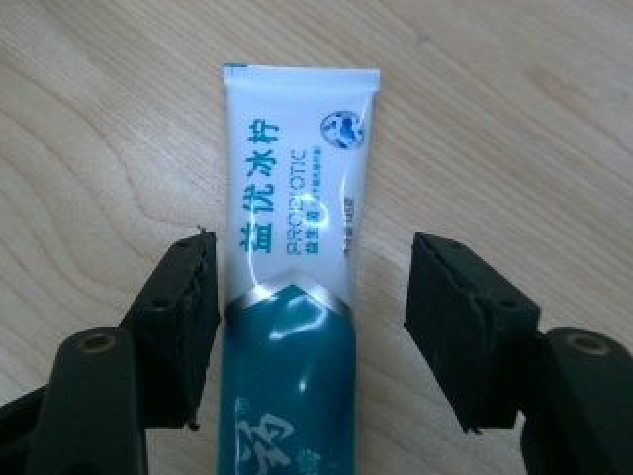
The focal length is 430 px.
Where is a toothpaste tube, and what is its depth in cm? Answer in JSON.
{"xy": [301, 107], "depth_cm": 12.0}
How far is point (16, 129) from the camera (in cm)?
13.2
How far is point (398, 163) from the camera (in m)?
0.130
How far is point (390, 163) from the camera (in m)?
0.130
